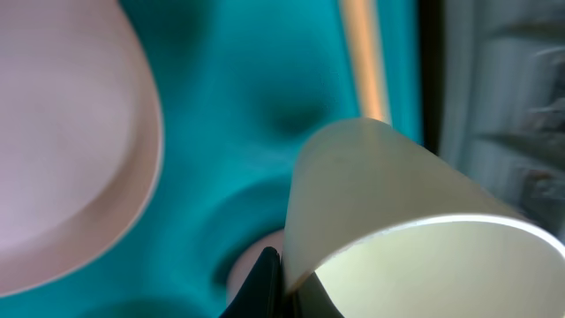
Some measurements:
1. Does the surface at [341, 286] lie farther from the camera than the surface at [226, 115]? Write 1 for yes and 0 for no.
0
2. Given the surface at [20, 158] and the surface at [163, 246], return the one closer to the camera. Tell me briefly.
The surface at [20, 158] is closer to the camera.
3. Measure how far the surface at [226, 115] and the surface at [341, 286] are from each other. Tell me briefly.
Estimated: 0.096m.
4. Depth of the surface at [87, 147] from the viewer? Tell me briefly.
That's 0.130m.
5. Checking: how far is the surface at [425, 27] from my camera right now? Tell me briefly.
The surface at [425, 27] sits about 0.141m away.
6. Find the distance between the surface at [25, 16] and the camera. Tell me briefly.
It's 0.099m away.
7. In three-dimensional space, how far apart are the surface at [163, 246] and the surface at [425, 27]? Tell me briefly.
Around 0.192m.
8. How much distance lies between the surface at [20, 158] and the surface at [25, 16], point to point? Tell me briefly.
Close to 0.060m.
